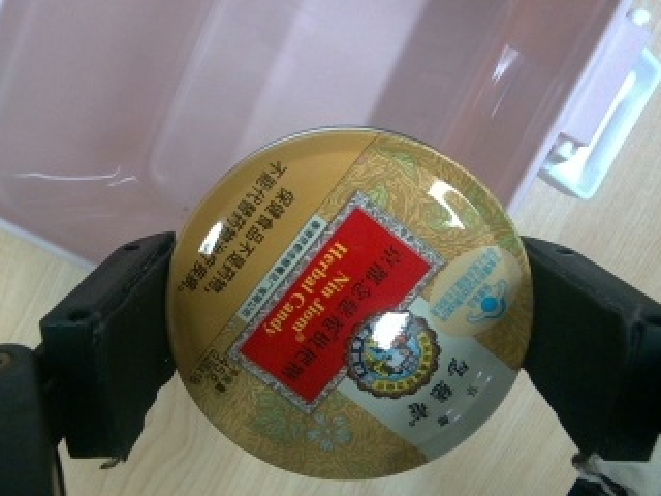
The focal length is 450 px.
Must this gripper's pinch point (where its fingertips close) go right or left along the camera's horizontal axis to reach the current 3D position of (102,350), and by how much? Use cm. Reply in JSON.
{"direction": "left", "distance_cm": 3.5}

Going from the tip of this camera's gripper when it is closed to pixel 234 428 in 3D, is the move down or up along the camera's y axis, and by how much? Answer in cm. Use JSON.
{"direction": "down", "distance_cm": 2.7}

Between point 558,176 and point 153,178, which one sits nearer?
point 558,176

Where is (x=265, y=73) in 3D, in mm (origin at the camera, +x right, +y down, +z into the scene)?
(-35, -93, 238)

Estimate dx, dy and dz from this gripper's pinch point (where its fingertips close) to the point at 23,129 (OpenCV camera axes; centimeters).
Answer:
(-10.4, -4.7, 2.8)

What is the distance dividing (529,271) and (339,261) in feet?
0.124

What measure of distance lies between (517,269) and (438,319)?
0.017 meters

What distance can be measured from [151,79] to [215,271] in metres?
0.172

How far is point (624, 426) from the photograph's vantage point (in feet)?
0.235

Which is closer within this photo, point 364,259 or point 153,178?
point 364,259

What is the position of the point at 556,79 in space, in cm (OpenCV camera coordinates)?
(6.5, -4.9, 13.4)

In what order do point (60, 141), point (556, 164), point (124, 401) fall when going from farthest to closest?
point (60, 141) → point (556, 164) → point (124, 401)

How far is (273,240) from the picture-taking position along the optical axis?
80 mm

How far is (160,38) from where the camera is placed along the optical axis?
205mm

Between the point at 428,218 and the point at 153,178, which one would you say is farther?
the point at 153,178

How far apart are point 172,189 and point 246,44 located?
88mm

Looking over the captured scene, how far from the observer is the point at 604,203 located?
0.250 m

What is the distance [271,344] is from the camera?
0.083 m

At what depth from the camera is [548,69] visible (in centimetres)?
14.4

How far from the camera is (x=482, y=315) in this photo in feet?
0.277

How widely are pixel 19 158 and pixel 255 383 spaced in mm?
120

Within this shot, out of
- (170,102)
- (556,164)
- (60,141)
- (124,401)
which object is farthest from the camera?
(170,102)

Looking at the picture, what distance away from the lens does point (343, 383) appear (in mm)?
84

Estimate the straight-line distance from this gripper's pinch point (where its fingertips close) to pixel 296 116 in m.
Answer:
0.151

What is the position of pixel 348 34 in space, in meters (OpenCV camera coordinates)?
(0.009, -0.112, 0.236)

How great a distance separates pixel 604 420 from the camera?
0.072 metres

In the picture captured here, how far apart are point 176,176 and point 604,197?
23.3 cm
